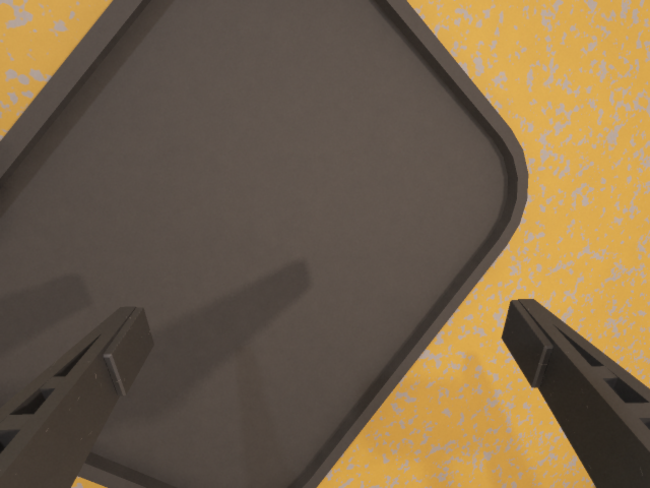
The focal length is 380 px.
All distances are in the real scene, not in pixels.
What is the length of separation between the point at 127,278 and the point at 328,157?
10.5 cm

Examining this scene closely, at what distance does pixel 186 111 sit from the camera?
0.161 meters

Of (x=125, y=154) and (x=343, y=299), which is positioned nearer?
(x=125, y=154)

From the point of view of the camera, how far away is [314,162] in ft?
0.594

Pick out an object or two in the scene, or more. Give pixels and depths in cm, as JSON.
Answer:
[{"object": "tray", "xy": [250, 226], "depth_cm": 17.9}]

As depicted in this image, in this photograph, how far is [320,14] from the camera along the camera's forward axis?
0.550ft

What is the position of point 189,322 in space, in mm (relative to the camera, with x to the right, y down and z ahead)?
(-64, 37, 181)

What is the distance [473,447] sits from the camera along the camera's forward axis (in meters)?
0.255

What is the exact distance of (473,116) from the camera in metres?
0.199

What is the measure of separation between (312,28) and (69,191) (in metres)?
0.122

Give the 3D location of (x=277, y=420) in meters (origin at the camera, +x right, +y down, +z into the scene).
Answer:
(-0.025, 0.094, 0.205)

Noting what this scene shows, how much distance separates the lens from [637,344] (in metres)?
0.280

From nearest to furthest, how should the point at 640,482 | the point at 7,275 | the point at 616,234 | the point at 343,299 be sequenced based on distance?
the point at 640,482, the point at 7,275, the point at 343,299, the point at 616,234

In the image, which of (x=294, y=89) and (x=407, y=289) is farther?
(x=407, y=289)

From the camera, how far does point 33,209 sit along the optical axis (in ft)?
0.502

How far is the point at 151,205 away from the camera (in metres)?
0.165

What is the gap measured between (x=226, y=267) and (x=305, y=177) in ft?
0.184

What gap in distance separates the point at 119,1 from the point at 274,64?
60 millimetres
